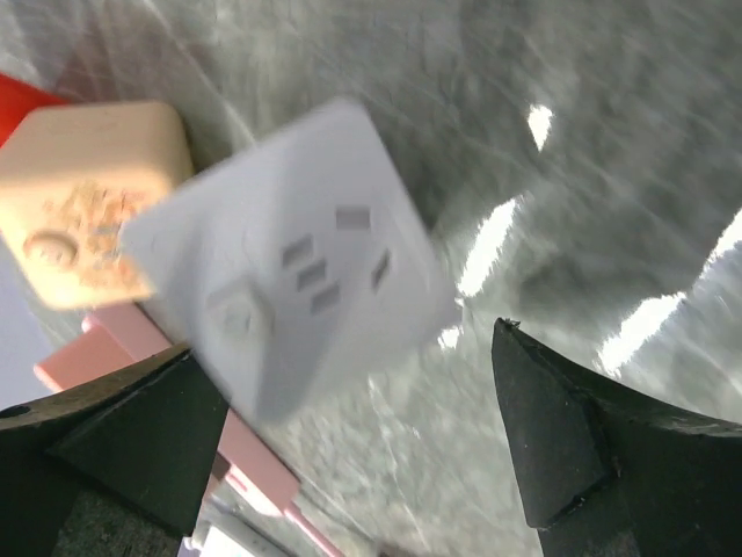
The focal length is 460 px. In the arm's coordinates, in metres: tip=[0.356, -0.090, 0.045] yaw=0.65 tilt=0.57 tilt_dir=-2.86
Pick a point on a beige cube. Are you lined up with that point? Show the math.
Beige cube: at (93, 192)
Going straight down, the gripper lands at: (413, 276)
Offset right in the picture: about -0.085 m
Offset up in the picture: about 0.040 m
Picture right, in the arm's axes = (cos(yaw), sin(yaw)) = (cos(0.65), sin(0.65)) = (0.796, 0.605)
Picture up, in the arm's axes = (-sin(yaw), cos(yaw)) = (-0.605, 0.796)
Move = offset right * picture right + offset up * picture up = -0.085 * (0.796, 0.605) + 0.040 * (-0.605, 0.796) = (-0.092, -0.020) m
Target = tip + move = (0.356, -0.090) + (-0.092, -0.020) = (0.264, -0.110) m
Distance to move = sqrt((-0.092)^2 + (-0.020)^2) = 0.094 m
Lined up (within 0.02 m)? 0.094 >= 0.02, so no
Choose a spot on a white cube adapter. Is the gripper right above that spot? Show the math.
White cube adapter: at (296, 296)
Going straight down, the gripper lands at: (413, 276)
Offset right in the picture: about 0.003 m
Offset up in the picture: about 0.040 m (measured in the arm's xy plane; from this camera angle, the point appears below the landing spot)
Picture right, in the arm's axes = (cos(yaw), sin(yaw)) = (cos(0.65), sin(0.65)) = (0.796, 0.605)
Picture up, in the arm's axes = (-sin(yaw), cos(yaw)) = (-0.605, 0.796)
Move = offset right * picture right + offset up * picture up = 0.003 * (0.796, 0.605) + 0.040 * (-0.605, 0.796) = (-0.022, 0.034) m
Target = tip + move = (0.356, -0.090) + (-0.022, 0.034) = (0.334, -0.056) m
Distance to move = sqrt((-0.022)^2 + 0.034^2) = 0.040 m
Lined up (within 0.02 m)? 0.040 >= 0.02, so no
